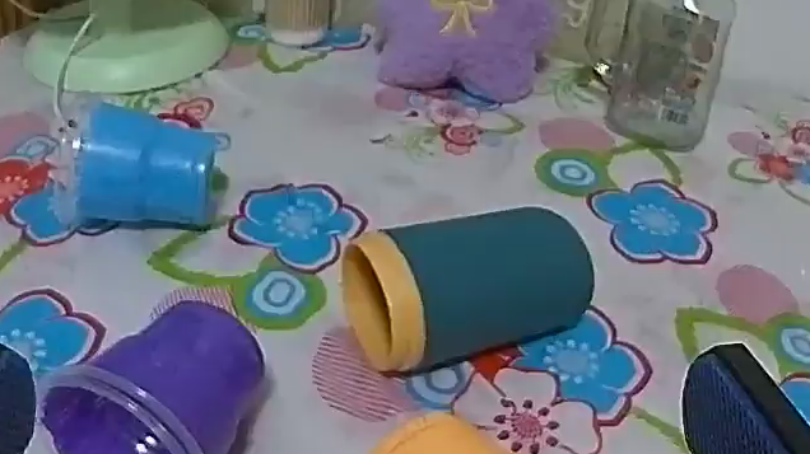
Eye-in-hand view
If you spun the picture half a turn, which of the blue cup at (140,167) or the purple cup at (147,420) would sit lower in the frame? the blue cup
Is it true that the blue cup at (140,167) is closer to the camera than the purple cup at (147,420)? no
